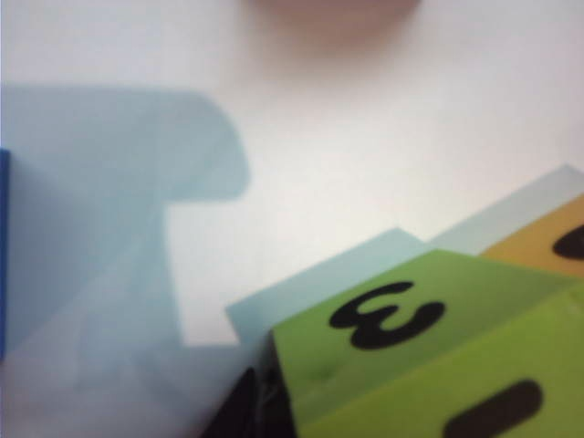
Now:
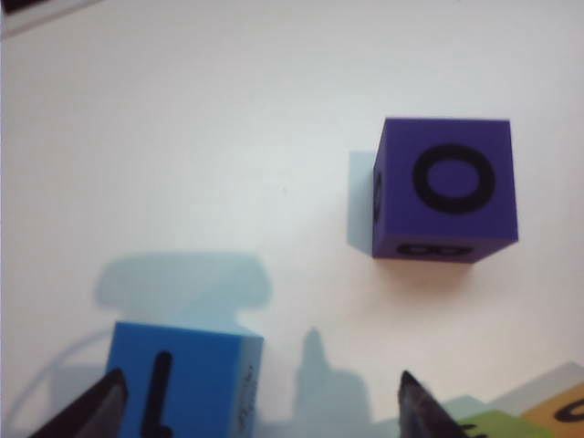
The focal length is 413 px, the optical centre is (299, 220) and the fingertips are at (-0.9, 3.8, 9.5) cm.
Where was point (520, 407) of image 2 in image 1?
[484, 240]
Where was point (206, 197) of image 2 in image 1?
out of view
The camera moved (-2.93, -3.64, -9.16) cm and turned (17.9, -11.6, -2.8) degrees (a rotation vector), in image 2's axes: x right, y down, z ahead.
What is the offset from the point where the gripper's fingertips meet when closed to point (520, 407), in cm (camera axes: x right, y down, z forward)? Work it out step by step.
Match in image 1: (484, 240)
Lens distortion: small
Corrected for the turn = (484, 240) rotated by (-17.9, 11.6, 2.8) degrees = (612, 402)
Shift in x = 612 − 520 = 92 px
Pixels from centre = 612 − 299 = 313 px
Depth = (focal length × move right − pixels from centre × move ahead) / shift = (413 × (-2.93) − 313 × (-9.16)) / 92 = (-1210.09 − (-2867.08)) / 92 = 1656.99 / 92 = 18.0 cm
Right of the camera = (x − centre x) × depth / focal length = (520 − 299) × 18.0 / 413 = 9.6 cm
Down from the camera = (y − centre y) × depth / focal length = (407 − 220) × 18.0 / 413 = 8.2 cm
Offset = (right, down, depth) − fingertips = (9.6, 8.2, 18.0) − (-0.9, 3.8, 9.5) = (10.5, 4.4, 8.5) cm
Between the fingers? no
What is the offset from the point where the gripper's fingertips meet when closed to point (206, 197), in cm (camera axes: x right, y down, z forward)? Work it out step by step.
Match in image 1: out of view, so can't triangulate
Estimated depth ≈ 22.7 cm
Right of the camera = (x − centre x) × depth / focal length = (206 − 299) × 22.7 / 413 = -5.1 cm
Down from the camera = (y − centre y) × depth / focal length = (197 − 220) × 22.7 / 413 = -1.3 cm
Offset = (right, down, depth) − fingertips = (-5.1, -1.3, 22.7) − (-0.9, 3.8, 9.5) = (-4.2, -5.1, 13.2) cm
Between the fingers? no
